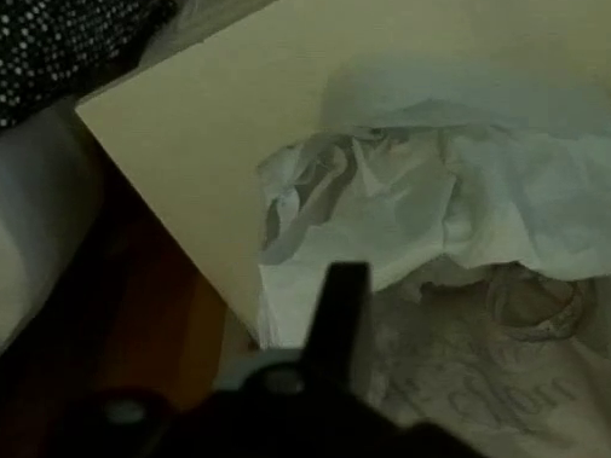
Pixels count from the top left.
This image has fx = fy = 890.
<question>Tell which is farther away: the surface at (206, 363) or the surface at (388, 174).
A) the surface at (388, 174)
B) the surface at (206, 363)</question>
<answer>B</answer>
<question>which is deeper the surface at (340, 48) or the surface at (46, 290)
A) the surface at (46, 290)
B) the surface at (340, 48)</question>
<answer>A</answer>
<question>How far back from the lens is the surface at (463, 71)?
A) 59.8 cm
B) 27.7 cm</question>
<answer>A</answer>
